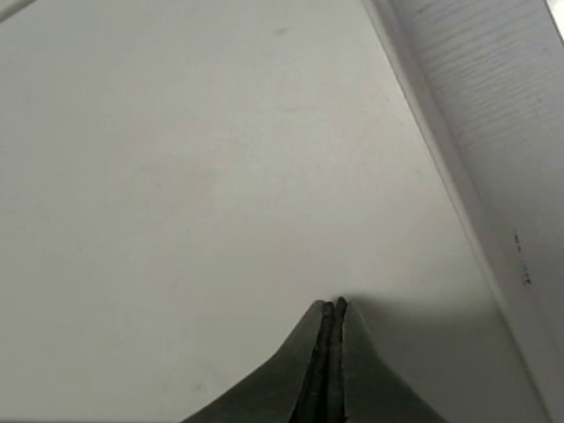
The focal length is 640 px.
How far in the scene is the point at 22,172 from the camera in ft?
0.558

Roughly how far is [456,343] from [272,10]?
0.085m

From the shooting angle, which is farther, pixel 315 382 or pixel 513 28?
pixel 513 28

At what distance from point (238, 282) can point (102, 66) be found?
6.1cm

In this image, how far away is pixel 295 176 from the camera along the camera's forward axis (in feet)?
0.484

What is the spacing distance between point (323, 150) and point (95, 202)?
0.059m

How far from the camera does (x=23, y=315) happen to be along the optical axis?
17.4cm

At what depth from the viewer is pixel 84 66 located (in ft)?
0.532

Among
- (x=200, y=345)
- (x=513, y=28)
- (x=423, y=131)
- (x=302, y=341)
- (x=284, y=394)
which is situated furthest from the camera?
(x=513, y=28)

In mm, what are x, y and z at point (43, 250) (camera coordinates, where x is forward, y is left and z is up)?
(170, 60, -10)

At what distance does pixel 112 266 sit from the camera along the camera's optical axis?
0.539 feet

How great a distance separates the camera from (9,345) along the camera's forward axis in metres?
0.176

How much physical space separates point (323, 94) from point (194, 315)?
6.1cm

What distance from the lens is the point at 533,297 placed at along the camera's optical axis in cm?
28.3

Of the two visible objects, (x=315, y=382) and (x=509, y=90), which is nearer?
(x=315, y=382)

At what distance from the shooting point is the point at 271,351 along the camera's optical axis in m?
0.154

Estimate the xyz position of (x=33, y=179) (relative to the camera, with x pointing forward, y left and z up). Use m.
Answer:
(0.169, 0.061, 0.008)

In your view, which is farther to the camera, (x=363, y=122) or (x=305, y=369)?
(x=363, y=122)

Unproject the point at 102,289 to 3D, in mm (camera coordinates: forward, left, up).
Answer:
(166, 44, -20)

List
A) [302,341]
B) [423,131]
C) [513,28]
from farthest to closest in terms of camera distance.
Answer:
[513,28], [423,131], [302,341]

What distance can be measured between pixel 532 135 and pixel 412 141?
0.537ft

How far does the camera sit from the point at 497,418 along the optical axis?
139 millimetres

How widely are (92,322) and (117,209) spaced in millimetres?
30
